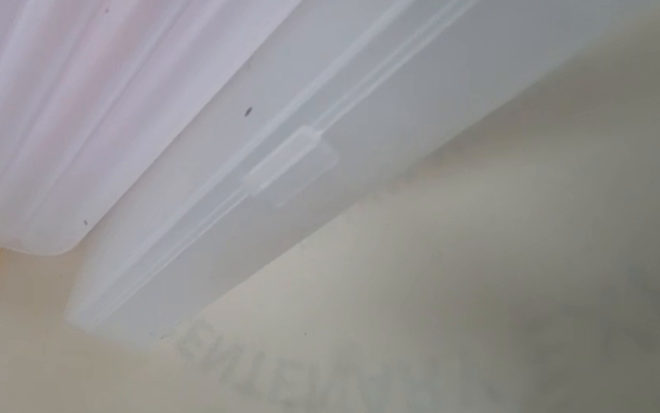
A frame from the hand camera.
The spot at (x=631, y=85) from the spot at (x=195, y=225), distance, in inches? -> About 3.5 inches.
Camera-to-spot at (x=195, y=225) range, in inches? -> About 4.9 inches.
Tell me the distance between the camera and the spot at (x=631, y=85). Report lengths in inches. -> About 4.6 inches.
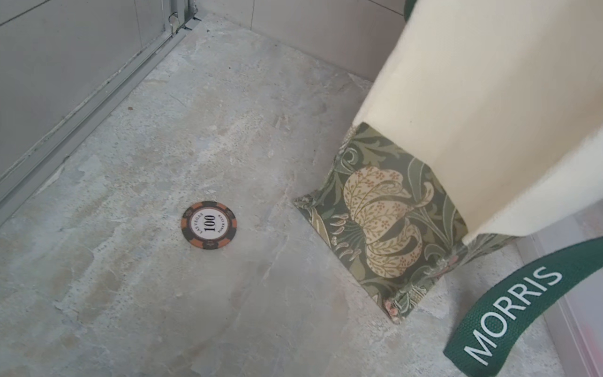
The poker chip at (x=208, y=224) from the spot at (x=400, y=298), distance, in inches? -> About 5.8 inches.
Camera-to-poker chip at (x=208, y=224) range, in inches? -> About 9.1 inches.
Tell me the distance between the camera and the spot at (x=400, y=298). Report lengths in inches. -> About 8.4 inches.
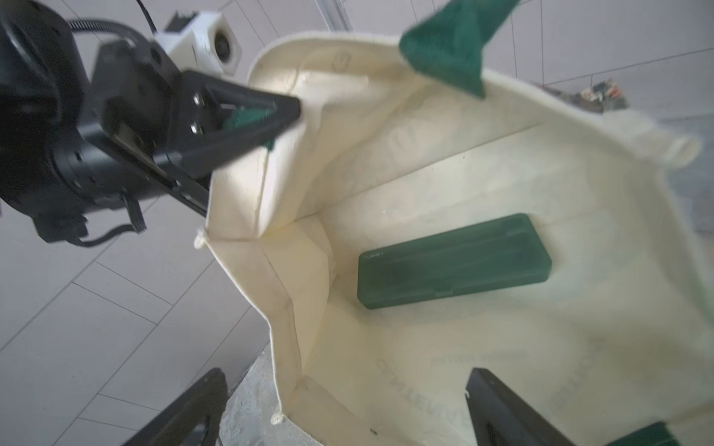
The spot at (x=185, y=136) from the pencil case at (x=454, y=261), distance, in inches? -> About 9.5 inches.
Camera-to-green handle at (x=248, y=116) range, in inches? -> About 6.4 inches.
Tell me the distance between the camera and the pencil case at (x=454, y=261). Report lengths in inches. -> About 9.8 inches.
